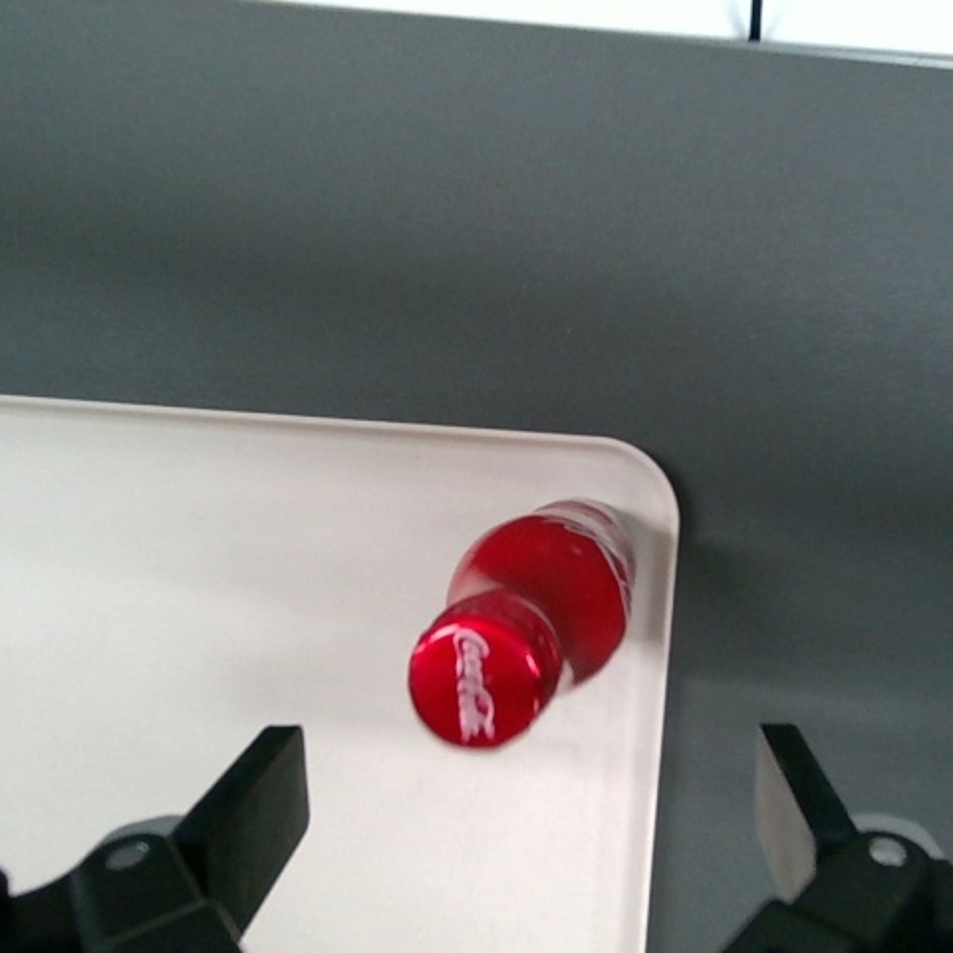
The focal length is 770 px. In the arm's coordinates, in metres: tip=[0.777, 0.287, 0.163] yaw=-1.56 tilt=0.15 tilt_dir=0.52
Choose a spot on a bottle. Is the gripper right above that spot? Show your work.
Bottle: pixel (521, 636)
Where the gripper would land: (532, 717)
Gap right in the picture: about -0.002 m
Gap up in the picture: about 0.018 m
Picture right, in the arm's axes = (cos(yaw), sin(yaw)) = (cos(-1.56), sin(-1.56)) = (0.011, -1.000)
Picture up, in the arm's axes = (-sin(yaw), cos(yaw)) = (1.000, 0.011)
Move = gap right * picture right + gap up * picture up = -0.002 * (0.011, -1.000) + 0.018 * (1.000, 0.011) = (0.018, 0.002) m
New position = tip + move = (0.777, 0.287) + (0.018, 0.002) = (0.795, 0.289) m
Length of the move = sqrt(0.018^2 + 0.002^2) = 0.018 m
Lined up (within 0.02 m)? 0.018 < 0.02, so yes
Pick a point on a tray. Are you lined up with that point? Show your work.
Tray: pixel (167, 596)
Where the gripper would land: (532, 717)
Gap right in the picture: about -0.181 m
Gap up in the picture: about 0.004 m
Picture right, in the arm's axes = (cos(yaw), sin(yaw)) = (cos(-1.56), sin(-1.56)) = (0.011, -1.000)
Picture up, in the arm's axes = (-sin(yaw), cos(yaw)) = (1.000, 0.011)
Move = gap right * picture right + gap up * picture up = -0.181 * (0.011, -1.000) + 0.004 * (1.000, 0.011) = (0.002, 0.181) m
New position = tip + move = (0.777, 0.287) + (0.002, 0.181) = (0.779, 0.468) m
Length of the move = sqrt(0.002^2 + 0.181^2) = 0.181 m
Lined up (within 0.02 m)? 0.181 >= 0.02, so no
